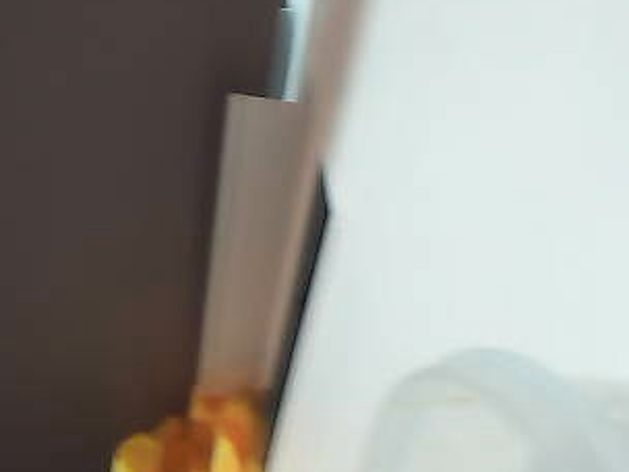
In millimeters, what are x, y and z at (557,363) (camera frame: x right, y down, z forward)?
(70, 37, 277)

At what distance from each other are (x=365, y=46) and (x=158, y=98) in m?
0.192

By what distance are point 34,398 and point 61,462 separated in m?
0.135

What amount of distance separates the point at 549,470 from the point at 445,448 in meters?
0.037

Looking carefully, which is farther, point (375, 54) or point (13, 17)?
point (13, 17)

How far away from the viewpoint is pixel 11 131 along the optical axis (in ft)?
2.047

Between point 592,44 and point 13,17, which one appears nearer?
point 592,44

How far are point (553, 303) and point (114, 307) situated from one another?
563mm

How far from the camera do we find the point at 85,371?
2.807 feet

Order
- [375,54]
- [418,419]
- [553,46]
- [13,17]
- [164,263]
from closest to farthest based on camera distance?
[418,419] < [553,46] < [375,54] < [13,17] < [164,263]

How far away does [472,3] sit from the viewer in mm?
340

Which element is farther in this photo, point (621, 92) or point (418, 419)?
point (621, 92)

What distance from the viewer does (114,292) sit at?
2.538ft

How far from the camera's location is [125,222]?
2.327 ft

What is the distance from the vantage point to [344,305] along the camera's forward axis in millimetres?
522

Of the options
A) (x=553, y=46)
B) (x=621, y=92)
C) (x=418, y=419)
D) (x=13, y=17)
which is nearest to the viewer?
(x=418, y=419)

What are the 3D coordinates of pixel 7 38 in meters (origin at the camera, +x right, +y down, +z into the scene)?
(-0.188, -0.121, 0.569)

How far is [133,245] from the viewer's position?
0.732 m

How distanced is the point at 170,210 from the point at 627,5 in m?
0.502

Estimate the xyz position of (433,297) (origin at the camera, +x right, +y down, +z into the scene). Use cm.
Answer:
(4.7, 2.4, 38.0)

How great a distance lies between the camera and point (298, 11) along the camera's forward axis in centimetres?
61.6

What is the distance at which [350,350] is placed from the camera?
0.512m

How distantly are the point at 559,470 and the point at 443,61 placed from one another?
25.4cm
